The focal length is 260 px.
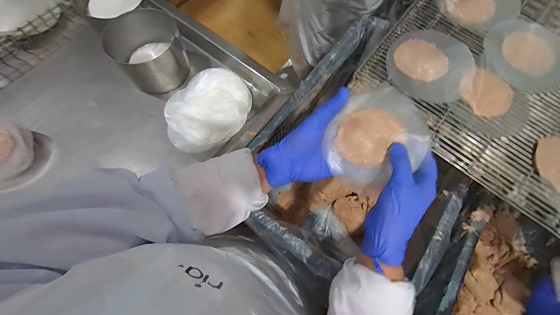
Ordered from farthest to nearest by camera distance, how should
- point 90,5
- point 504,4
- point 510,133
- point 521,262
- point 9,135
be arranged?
point 521,262 > point 90,5 > point 9,135 > point 504,4 > point 510,133

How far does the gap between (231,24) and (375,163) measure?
182.5 centimetres

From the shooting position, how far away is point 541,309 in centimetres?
31.9

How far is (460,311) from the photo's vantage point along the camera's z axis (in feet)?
1.806

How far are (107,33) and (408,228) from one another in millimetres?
646

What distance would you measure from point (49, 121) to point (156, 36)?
0.969 feet

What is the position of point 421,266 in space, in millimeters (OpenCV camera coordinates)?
(224, 173, 412)

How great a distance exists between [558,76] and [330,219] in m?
0.485

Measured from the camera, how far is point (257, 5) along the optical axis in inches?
73.58

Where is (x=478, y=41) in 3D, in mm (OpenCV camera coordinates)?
(303, -176, 396)

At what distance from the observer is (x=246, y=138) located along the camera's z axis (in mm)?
548

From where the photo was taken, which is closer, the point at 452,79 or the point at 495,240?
the point at 452,79

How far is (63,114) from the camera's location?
0.569 meters

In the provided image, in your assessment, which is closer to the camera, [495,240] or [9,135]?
[9,135]

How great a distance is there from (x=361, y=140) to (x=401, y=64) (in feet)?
0.504

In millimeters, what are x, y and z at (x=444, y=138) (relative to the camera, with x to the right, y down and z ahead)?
(236, -27, 376)

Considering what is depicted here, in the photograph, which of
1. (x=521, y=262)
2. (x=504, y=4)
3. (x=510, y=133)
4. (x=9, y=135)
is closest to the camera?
(x=510, y=133)

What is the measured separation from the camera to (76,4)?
587mm

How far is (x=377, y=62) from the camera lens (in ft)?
1.323

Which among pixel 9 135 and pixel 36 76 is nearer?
pixel 9 135

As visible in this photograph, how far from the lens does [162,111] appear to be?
1.925 ft

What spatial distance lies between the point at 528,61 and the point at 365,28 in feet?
1.029

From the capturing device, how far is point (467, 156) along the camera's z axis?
14.48 inches
